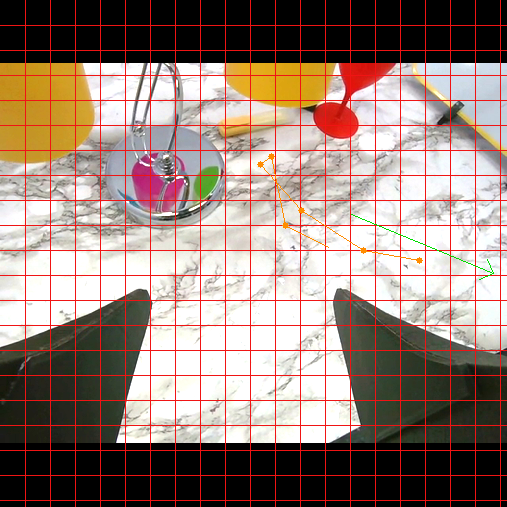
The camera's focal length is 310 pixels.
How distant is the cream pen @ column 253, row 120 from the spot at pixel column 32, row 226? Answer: Roughly 313 millimetres.
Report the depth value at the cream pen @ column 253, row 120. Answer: I'd estimate 442 millimetres.
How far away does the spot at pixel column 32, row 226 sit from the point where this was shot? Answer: Its depth is about 348 millimetres.
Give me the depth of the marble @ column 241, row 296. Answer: Looks like 356 millimetres.
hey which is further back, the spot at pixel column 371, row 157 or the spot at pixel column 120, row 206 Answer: I think the spot at pixel column 371, row 157.
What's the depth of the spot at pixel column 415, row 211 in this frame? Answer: Estimated at 444 millimetres.
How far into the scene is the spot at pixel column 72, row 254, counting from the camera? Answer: The depth is 343 millimetres.
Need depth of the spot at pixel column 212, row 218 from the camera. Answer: 388 millimetres from the camera.
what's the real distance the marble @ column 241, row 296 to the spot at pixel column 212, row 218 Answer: The distance is about 106 millimetres.
